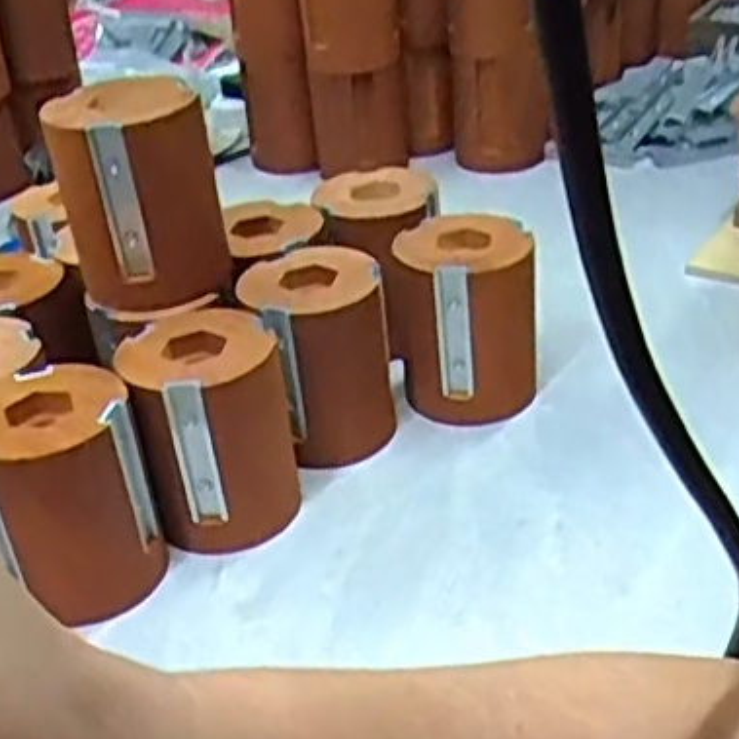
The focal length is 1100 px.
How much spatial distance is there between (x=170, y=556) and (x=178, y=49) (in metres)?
0.90

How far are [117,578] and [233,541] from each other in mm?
60

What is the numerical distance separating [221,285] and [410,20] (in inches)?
15.89

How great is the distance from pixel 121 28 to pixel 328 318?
2.923 feet

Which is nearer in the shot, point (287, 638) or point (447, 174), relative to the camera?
point (287, 638)

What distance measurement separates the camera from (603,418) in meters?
0.62

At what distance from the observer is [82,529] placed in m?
0.51

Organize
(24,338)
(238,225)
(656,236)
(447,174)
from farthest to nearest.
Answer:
(447,174) → (656,236) → (238,225) → (24,338)

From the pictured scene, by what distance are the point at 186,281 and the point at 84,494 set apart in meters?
0.14

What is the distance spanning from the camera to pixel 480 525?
55.9cm

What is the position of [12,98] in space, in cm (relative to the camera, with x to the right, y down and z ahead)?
(-31.3, -23.7, 98.4)

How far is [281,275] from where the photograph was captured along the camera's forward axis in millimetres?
601

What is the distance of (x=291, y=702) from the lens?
0.614ft

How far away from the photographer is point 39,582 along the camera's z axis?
512mm

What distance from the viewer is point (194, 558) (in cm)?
55.2

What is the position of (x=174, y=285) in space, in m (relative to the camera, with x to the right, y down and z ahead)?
(-0.102, -0.044, 0.579)

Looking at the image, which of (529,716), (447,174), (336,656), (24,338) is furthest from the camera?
(447,174)

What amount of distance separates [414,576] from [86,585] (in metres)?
0.16

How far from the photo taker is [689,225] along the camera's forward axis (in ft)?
2.71

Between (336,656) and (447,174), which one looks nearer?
(336,656)

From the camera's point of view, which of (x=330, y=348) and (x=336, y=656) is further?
(x=330, y=348)

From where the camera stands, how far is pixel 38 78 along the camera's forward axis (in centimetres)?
98.9

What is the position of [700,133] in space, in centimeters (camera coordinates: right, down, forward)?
(27.6, -19.6, 92.2)
